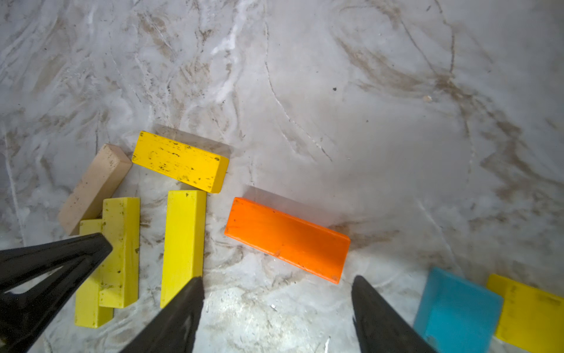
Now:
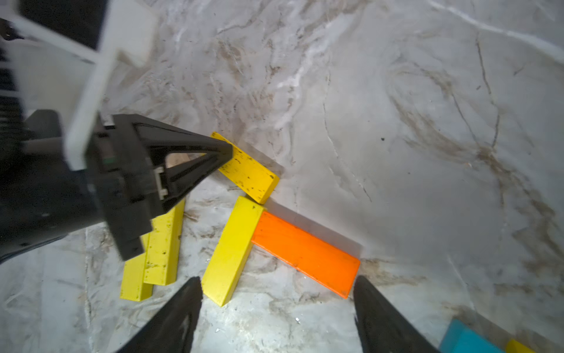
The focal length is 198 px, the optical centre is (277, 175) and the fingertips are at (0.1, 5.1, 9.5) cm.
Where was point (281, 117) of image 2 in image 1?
[222, 88]
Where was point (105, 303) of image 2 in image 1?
[66, 338]
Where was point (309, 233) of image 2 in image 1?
[274, 210]
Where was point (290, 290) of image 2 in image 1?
[261, 278]
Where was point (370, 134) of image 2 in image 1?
[320, 87]
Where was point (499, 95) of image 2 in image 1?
[451, 12]
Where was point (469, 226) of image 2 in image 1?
[436, 165]
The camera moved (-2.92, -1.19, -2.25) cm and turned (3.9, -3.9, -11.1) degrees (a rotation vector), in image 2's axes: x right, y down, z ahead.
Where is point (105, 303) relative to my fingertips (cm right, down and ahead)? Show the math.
Same point in image 1: (66, 338)
Lens distortion: small
With the camera's turn undone = (66, 338) rotated by (-3.9, 3.9, 11.1) degrees = (56, 306)
Disparity in x = 56 - 105 = -49 px
Pixels from centre = 56 - 277 = -221 px
Depth = (focal length × move right - pixels from centre × move ahead) / disparity = (198 × (-2.92) - (-221) × (-2.25)) / (-49) = (-578.16 - 497.25) / (-49) = -1075.41 / (-49) = 21.9 cm
Right of the camera ≈ -19.1 cm
Down from the camera ≈ 13.2 cm
Offset = (right, down, depth) - fingertips = (-19.1, 13.2, 21.9) - (0.1, 5.1, 9.5) = (-19.2, 8.1, 12.4) cm
Would the fingertips close on that exact spot? no
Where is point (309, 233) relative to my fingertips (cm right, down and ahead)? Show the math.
Same point in image 1: (274, 210)
Lens distortion: small
With the camera's turn undone = (274, 210) rotated by (-3.9, 3.9, 11.1) degrees = (279, 224)
Disparity in x = 279 - 309 = -30 px
Pixels from centre = 279 - 277 = 2 px
Depth = (focal length × move right - pixels from centre × move ahead) / disparity = (198 × (-2.92) - 2 × (-2.25)) / (-30) = (-578.16 - (-4.5)) / (-30) = -573.66 / (-30) = 19.1 cm
Right of the camera ≈ 3.0 cm
Down from the camera ≈ 5.2 cm
Offset = (right, down, depth) - fingertips = (3.0, 5.2, 19.1) - (0.1, 5.1, 9.5) = (2.9, 0.1, 9.6) cm
Would the fingertips close on that exact spot? no
